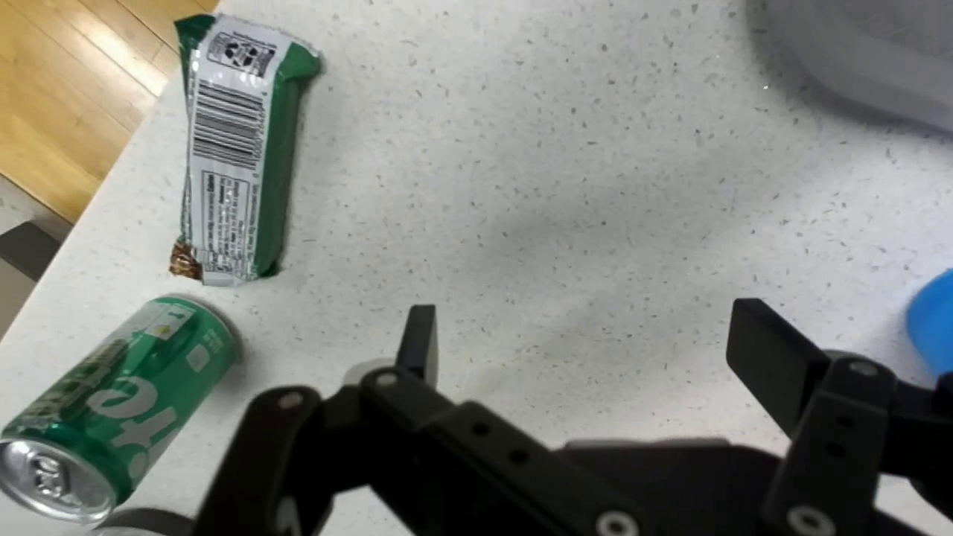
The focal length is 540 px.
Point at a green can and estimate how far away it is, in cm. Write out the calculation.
Location: (126, 410)
Edges: (78, 363), (158, 456)
Size in pixels = sqrt((158 - 78)**2 + (456 - 363)**2) = 123 px
Physical size ~ 5.6 cm
Depth = focal length * physical size / size in pixels = 540 * 5.6 / 123 = 24.6 cm
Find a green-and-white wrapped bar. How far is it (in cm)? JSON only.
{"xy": [231, 155], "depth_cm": 22.5}
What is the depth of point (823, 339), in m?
0.268
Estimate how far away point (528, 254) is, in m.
0.262
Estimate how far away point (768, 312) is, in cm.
14.7
